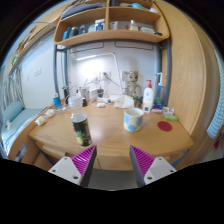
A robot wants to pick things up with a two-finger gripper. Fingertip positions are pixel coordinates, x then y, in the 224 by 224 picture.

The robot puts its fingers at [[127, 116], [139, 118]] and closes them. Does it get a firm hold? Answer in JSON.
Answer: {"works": false, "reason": "too_narrow"}

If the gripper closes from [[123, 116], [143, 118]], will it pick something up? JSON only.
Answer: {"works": true}

